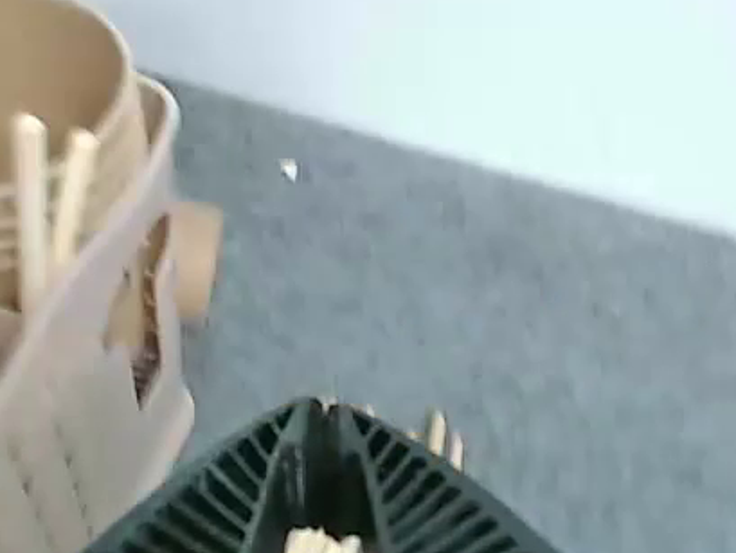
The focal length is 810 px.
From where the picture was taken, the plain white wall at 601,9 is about 38 cm away.
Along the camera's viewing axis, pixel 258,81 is 46 cm out.
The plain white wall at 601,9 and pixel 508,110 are 7 cm apart.
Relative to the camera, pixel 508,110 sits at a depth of 43 cm.
